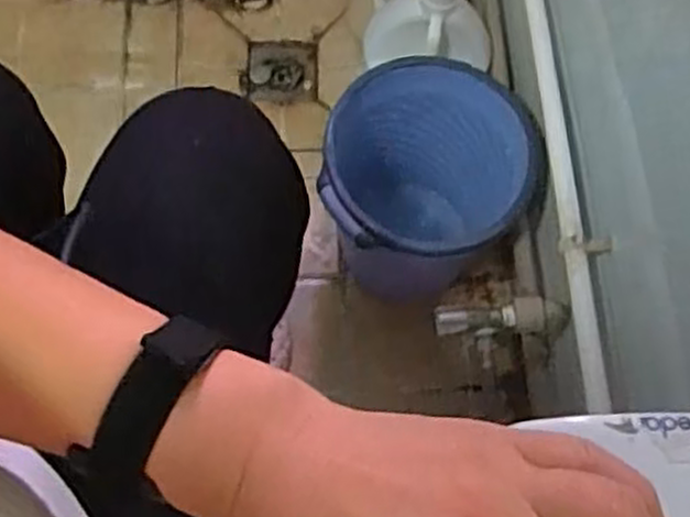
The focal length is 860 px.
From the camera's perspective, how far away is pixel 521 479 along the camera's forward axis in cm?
26.7

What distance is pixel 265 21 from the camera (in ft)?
4.080

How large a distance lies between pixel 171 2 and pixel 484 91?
1.714ft

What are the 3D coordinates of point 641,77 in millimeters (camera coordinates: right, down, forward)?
(342, -209, 990)

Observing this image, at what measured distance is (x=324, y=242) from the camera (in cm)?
112.0

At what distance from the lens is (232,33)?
4.049 ft

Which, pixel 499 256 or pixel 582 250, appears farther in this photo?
pixel 499 256

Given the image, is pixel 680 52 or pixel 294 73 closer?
pixel 680 52

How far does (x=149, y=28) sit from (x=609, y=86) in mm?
669

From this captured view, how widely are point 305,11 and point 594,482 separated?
107.3 cm

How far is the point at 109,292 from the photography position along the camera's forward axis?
0.318 meters

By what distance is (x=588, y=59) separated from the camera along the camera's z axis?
2.909 feet

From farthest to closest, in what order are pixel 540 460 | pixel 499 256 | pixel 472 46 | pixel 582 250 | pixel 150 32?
pixel 150 32, pixel 499 256, pixel 472 46, pixel 582 250, pixel 540 460

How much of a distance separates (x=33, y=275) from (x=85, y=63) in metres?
0.900

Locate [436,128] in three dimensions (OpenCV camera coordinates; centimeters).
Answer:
(10.4, -14.8, 97.5)

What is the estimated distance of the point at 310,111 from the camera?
3.886 feet

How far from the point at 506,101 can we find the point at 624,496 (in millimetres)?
716

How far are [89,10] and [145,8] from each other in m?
0.078

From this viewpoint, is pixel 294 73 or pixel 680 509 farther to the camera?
pixel 294 73

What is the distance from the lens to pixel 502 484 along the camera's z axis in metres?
0.265

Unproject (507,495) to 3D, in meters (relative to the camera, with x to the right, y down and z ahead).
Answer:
(0.050, 0.072, 0.262)

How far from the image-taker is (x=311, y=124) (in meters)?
1.169

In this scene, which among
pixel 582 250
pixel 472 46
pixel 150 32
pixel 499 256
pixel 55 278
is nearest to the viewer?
pixel 55 278
